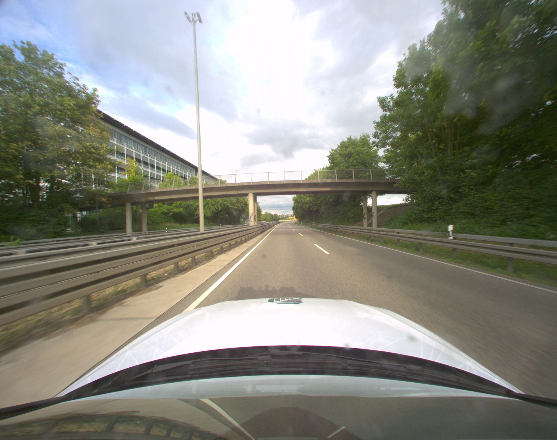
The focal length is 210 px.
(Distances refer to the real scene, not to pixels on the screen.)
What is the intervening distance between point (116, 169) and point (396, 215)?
30.6m

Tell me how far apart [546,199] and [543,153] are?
242 inches

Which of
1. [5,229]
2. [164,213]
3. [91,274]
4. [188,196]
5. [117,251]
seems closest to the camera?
[91,274]

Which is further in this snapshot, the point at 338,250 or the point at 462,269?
the point at 338,250

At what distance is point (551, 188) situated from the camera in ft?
29.3

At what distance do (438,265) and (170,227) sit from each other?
3732 centimetres

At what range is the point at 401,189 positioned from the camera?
74.9 ft

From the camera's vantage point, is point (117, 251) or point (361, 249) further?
point (361, 249)

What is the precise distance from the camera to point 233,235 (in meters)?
11.3

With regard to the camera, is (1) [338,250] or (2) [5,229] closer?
(1) [338,250]

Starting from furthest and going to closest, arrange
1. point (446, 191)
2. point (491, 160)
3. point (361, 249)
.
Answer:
point (446, 191) > point (491, 160) > point (361, 249)

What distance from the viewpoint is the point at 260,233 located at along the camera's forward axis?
25406 mm

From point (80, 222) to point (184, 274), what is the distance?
3608 cm

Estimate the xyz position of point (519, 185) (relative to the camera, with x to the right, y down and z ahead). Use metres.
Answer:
(11.55, -1.62, 10.17)

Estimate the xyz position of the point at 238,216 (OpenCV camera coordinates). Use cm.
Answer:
(-1498, -89, 7119)

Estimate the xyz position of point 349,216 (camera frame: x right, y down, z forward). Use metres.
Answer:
(10.97, -0.34, 34.28)

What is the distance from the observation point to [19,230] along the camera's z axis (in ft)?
50.2

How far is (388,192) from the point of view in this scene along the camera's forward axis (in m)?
25.5

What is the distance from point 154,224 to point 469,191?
148 ft

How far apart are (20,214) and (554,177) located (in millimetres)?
31896

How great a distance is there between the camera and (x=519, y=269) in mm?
6315

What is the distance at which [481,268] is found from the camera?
6301mm

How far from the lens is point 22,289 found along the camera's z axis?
2516mm
